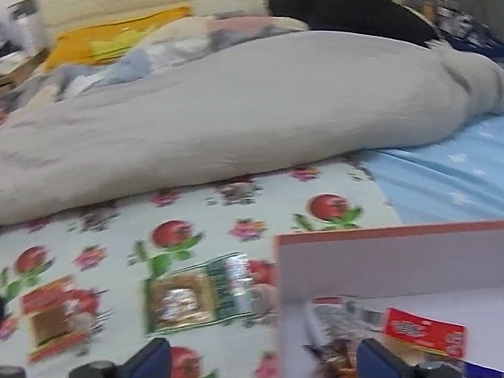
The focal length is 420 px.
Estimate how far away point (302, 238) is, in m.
0.462
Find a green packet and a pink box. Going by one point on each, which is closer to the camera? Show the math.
Green packet: at (212, 292), depth ≈ 55.9 cm
Pink box: at (502, 280), depth ≈ 50.1 cm
Compare the depths: 50.1 < 55.9
Closer: pink box
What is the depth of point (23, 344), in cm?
50.8
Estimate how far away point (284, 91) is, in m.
0.807
